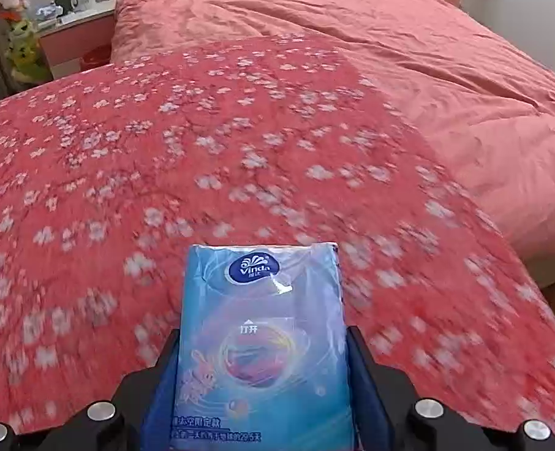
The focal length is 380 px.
Going straight from the floral bedspread seen at [22, 212] to the blue tissue pack seen at [261, 335] covers 6.5 inches.
The blue tissue pack seen at [261, 335] appears at a camera distance of 3.9 inches.
Out of point [121, 200] and point [110, 132], the one further from the camera is point [110, 132].
Taking depth into account, point [8, 244] and point [105, 38] are 68.9 inches apart.
Between point [121, 200] and point [110, 132], the distance is 2.8 inches.
The distance between the camera and point [8, 244] comes out to 6.5 inches.
The depth of the floral bedspread seen at [22, 212] is 7.1 inches.
The distance between the camera and point [64, 124] comes out to 9.4 inches.
